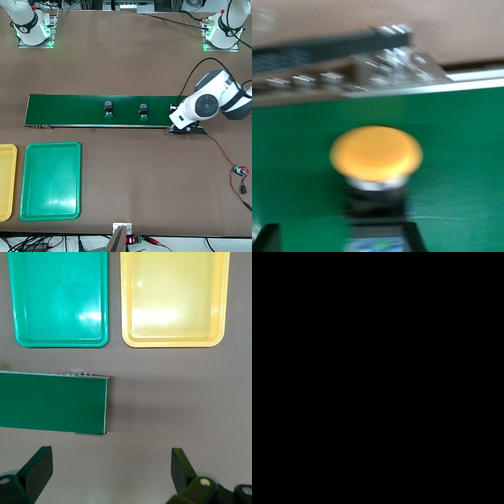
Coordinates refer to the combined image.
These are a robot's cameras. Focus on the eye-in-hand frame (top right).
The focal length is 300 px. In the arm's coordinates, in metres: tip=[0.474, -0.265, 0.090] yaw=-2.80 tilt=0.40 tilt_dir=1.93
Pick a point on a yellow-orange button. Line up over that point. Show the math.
Yellow-orange button: at (375, 158)
Going straight down, the gripper lands at: (343, 210)
Offset right in the picture ≈ 0.019 m
Offset up in the picture ≈ 0.040 m
Picture right, in the arm's axes = (cos(yaw), sin(yaw)) = (cos(-2.80), sin(-2.80)) = (-0.942, -0.335)
Picture up, in the arm's axes = (-sin(yaw), cos(yaw)) = (0.335, -0.942)
Move = offset right × picture right + offset up × picture up = 0.019 × (-0.942, -0.335) + 0.040 × (0.335, -0.942) = (-0.004, -0.044) m
New position = tip + move = (0.474, -0.265) + (-0.004, -0.044) = (0.470, -0.309) m
Length of the move = √((-0.004)² + (-0.044)²) = 0.044 m
Already lined up (within 0.02 m)? 0.044 ≥ 0.02, so no
